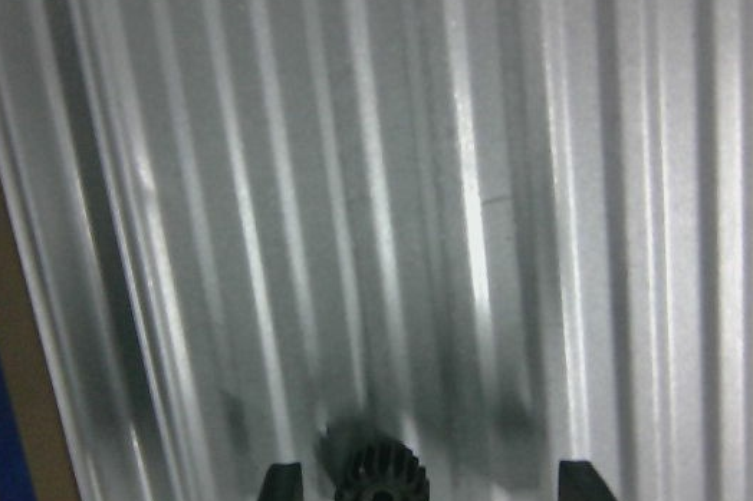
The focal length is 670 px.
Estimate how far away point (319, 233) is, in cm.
14.9
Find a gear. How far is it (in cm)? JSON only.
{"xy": [384, 493], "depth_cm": 15.3}
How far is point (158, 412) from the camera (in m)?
0.158
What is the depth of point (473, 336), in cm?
15.4
